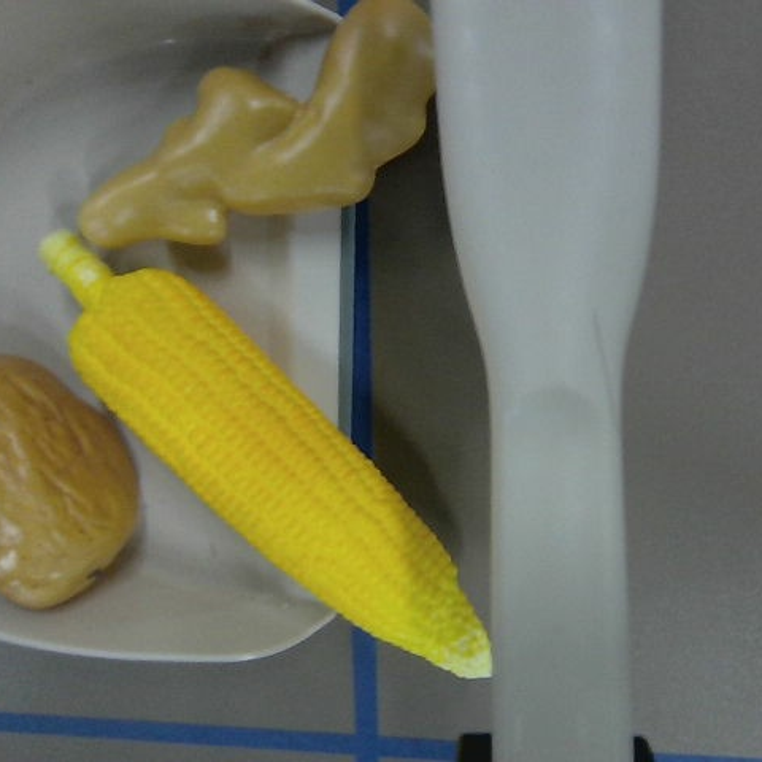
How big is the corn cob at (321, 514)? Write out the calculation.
Actual size ≈ 21.9 cm
Opposite edges: (46, 239), (483, 675)
Apparent size = sqrt((483 - 46)^2 + (675 - 239)^2) = 617 px
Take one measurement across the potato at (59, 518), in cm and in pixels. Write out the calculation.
Actual size ≈ 8.0 cm
Opposite edges: (59, 381), (59, 602)
Apparent size = 602 - 381 = 221 px
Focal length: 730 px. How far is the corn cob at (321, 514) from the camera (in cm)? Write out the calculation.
Distance from the camera = focal length * actual size / apparent size = 730 * 21.9 / 617 = 25.9 cm
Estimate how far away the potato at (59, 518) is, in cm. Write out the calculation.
Distance from the camera = focal length * actual size / apparent size = 730 * 8.0 / 221 = 26.4 cm
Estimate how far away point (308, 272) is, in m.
0.27
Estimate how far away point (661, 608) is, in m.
0.29
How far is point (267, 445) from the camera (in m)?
0.24
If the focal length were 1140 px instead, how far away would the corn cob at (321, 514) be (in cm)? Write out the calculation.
Distance from the camera = focal length * actual size / apparent size = 1140 * 21.9 / 617 = 40.5 cm
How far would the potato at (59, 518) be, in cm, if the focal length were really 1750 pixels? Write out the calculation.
Distance from the camera = focal length * actual size / apparent size = 1750 * 8.0 / 221 = 63.3 cm
